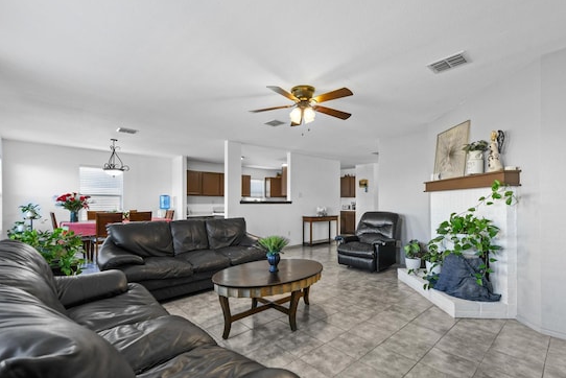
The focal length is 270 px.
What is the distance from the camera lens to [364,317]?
2.69 meters

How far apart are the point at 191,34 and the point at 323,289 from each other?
316 centimetres

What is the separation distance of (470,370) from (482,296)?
3.95 ft

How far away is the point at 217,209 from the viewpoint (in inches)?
340

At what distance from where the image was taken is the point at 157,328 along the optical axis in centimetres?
146

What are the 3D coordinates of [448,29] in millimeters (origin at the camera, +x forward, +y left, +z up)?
(2099, -1246, 1192)

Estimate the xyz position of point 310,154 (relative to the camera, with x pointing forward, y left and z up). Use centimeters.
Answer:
(709, -72, 89)

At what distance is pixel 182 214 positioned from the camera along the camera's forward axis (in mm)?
7479

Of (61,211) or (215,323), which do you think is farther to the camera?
(61,211)

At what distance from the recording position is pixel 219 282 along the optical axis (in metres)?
2.30

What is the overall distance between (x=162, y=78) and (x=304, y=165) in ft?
15.3

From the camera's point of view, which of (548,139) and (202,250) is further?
(202,250)

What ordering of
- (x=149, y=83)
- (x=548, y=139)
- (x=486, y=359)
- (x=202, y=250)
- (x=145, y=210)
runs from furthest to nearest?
(x=145, y=210) → (x=202, y=250) → (x=149, y=83) → (x=548, y=139) → (x=486, y=359)

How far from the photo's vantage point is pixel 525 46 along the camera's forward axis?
2.34 m

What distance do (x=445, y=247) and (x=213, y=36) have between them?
3585mm

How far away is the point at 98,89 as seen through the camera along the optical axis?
10.4 ft

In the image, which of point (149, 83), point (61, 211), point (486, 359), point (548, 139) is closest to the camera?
point (486, 359)

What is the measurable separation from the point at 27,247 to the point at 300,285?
199cm

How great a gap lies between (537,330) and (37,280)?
3808 millimetres

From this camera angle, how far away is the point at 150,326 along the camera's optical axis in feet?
4.91

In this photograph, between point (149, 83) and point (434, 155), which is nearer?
point (149, 83)

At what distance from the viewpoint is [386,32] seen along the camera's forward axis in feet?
6.99

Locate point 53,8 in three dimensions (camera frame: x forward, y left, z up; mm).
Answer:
(1876, 1538, 1201)
